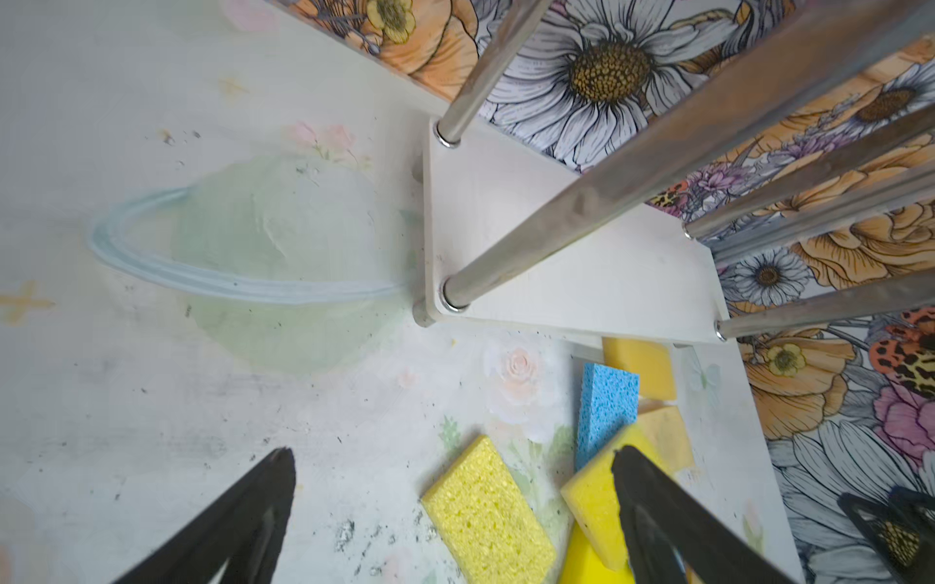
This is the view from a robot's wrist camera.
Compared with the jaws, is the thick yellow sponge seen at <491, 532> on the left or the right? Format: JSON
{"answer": "right"}
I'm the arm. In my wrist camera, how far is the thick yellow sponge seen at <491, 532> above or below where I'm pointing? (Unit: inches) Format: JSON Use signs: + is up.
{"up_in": -8.4}
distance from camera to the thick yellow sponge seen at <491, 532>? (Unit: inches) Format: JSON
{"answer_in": 10.9}
